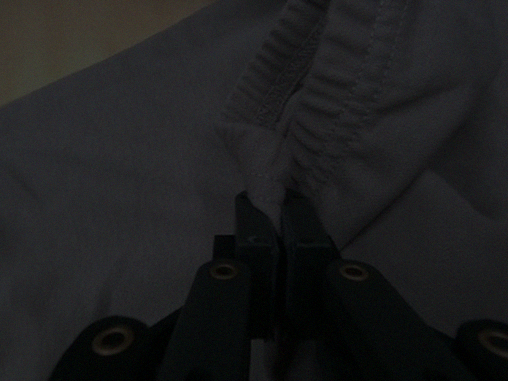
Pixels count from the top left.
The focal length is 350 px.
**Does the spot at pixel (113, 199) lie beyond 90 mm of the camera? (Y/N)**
Y

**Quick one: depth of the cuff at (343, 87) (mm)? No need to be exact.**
about 87 mm

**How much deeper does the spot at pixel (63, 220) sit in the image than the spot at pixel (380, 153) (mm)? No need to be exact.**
about 36 mm

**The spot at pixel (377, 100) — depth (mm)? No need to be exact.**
about 86 mm

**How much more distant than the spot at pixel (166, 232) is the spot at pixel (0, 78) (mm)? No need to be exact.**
about 62 mm

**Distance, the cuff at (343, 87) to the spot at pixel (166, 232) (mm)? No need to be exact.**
about 62 mm

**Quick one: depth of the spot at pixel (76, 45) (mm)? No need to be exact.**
about 165 mm

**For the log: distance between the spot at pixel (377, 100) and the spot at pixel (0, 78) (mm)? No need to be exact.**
about 175 mm

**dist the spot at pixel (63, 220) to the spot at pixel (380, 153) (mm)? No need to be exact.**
about 111 mm

